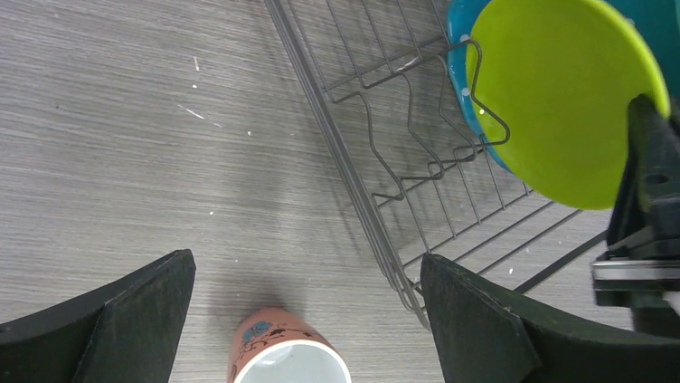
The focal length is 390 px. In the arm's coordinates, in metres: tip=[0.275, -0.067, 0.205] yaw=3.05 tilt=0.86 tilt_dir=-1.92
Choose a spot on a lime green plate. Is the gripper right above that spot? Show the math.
Lime green plate: at (570, 65)
Where the gripper would land: (244, 222)
Offset right in the picture ≈ 0.177 m
Offset up in the picture ≈ 0.102 m
Picture right, in the arm's axes = (cos(yaw), sin(yaw)) = (cos(3.05), sin(3.05)) = (-0.996, 0.091)
Picture up, in the arm's axes = (-sin(yaw), cos(yaw)) = (-0.091, -0.996)
Move = offset right × picture right + offset up × picture up = 0.177 × (-0.996, 0.091) + 0.102 × (-0.091, -0.996) = (-0.186, -0.085) m
Goal = tip + move = (0.275, -0.067) + (-0.186, -0.085) = (0.089, -0.152) m
Distance to move = √((-0.186)² + (-0.085)²) = 0.205 m
Lined up (within 0.02 m)? 0.205 ≥ 0.02, so no
